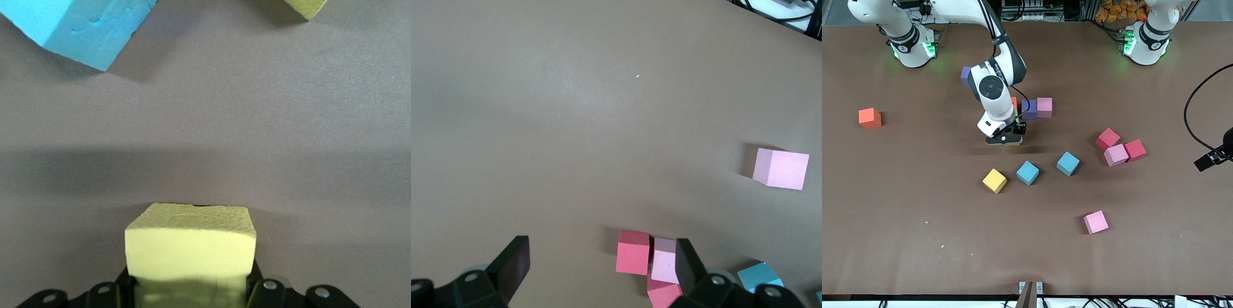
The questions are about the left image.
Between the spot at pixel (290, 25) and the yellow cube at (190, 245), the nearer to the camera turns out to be the yellow cube at (190, 245).
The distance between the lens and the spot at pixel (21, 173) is 19.3 cm.
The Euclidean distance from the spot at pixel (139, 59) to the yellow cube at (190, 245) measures 11.7 cm.
